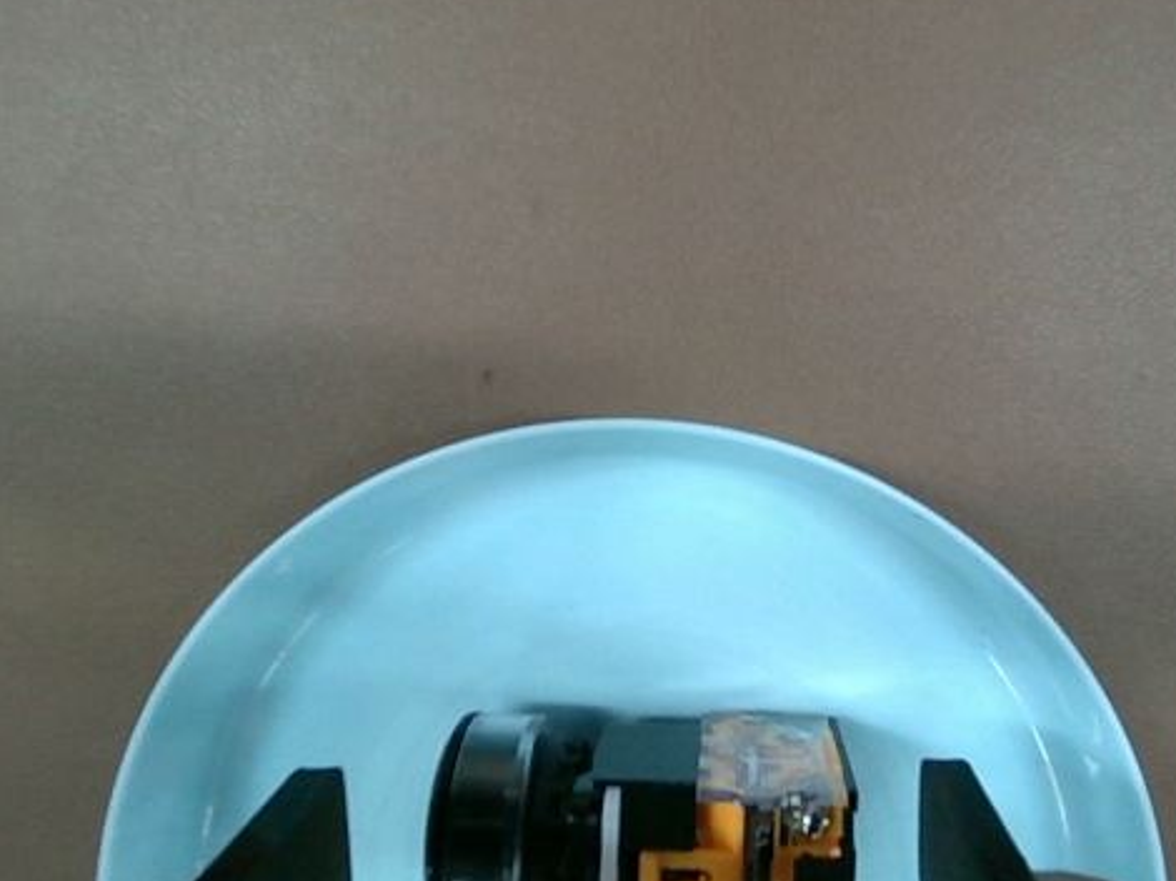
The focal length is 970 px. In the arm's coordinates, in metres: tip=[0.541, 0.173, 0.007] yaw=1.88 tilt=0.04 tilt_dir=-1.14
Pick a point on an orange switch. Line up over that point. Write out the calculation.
Orange switch: pixel (706, 842)
Going straight down, the gripper lands at: (640, 783)
Offset right in the image: about 0.012 m
Offset up in the image: about -0.002 m
Image right, in the arm's axes = (cos(yaw), sin(yaw)) = (cos(1.88), sin(1.88)) = (-0.304, 0.953)
Image up, in the arm's axes = (-sin(yaw), cos(yaw)) = (-0.953, -0.304)
Move = offset right * image right + offset up * image up = 0.012 * (-0.304, 0.953) + (-0.002) * (-0.953, -0.304) = (-0.002, 0.012) m
Goal = tip + move = (0.541, 0.173) + (-0.002, 0.012) = (0.539, 0.185) m
Distance to move = sqrt((-0.002)^2 + 0.012^2) = 0.012 m
Lined up before moving (within 0.02 m)? 0.012 < 0.02, so yes
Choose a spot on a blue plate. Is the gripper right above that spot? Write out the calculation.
Blue plate: pixel (646, 559)
Going straight down, the gripper lands at: (640, 783)
Offset right in the image: about 0.001 m
Offset up in the image: about 0.034 m
Image right, in the arm's axes = (cos(yaw), sin(yaw)) = (cos(1.88), sin(1.88)) = (-0.304, 0.953)
Image up, in the arm's axes = (-sin(yaw), cos(yaw)) = (-0.953, -0.304)
Move = offset right * image right + offset up * image up = 0.001 * (-0.304, 0.953) + 0.034 * (-0.953, -0.304) = (-0.033, -0.009) m
Goal = tip + move = (0.541, 0.173) + (-0.033, -0.009) = (0.508, 0.164) m
Distance to move = sqrt((-0.033)^2 + (-0.009)^2) = 0.034 m
Lined up (within 0.02 m)? 0.034 >= 0.02, so no
